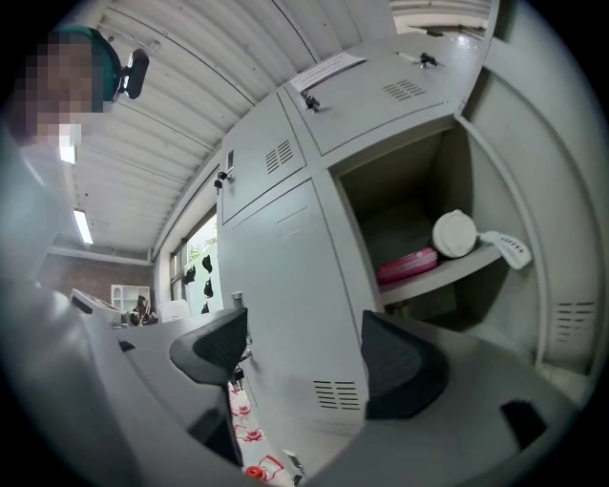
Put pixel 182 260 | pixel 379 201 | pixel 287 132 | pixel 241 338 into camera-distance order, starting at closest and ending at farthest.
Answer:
pixel 241 338
pixel 287 132
pixel 379 201
pixel 182 260

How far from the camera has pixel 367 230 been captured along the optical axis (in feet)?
1.693

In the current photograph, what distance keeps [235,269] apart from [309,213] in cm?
20.3

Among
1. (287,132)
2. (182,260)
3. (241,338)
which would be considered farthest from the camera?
(182,260)

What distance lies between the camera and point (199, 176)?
1.443m

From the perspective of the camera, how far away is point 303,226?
0.223 metres

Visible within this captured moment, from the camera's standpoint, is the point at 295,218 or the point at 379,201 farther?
the point at 379,201

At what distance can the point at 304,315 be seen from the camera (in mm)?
201

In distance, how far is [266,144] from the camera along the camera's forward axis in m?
0.307

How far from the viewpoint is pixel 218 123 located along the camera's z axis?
1.108 meters

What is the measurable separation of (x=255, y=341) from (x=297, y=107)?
21.26 inches

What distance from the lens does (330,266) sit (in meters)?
0.193

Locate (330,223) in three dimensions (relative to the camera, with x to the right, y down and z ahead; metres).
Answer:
(0.037, -0.028, 0.201)

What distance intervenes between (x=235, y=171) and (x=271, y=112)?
212mm

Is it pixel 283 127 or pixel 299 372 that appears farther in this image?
pixel 283 127

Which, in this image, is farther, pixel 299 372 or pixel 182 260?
pixel 182 260

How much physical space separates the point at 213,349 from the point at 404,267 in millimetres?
313

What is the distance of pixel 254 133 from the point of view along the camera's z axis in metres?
0.351

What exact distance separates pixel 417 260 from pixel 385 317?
0.243 m

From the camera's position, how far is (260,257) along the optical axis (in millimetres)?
260

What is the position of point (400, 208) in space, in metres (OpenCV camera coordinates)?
(0.354, -0.127, 0.464)

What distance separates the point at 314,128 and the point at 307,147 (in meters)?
0.051

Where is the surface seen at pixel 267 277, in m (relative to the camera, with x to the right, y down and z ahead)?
(-0.064, 0.060, 0.244)
